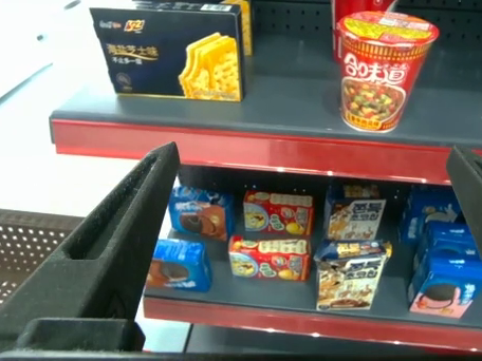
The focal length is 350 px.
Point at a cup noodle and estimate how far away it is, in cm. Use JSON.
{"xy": [383, 68], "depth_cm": 31.2}
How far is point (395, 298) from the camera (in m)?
0.640
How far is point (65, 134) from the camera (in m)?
0.381
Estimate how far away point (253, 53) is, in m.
0.518
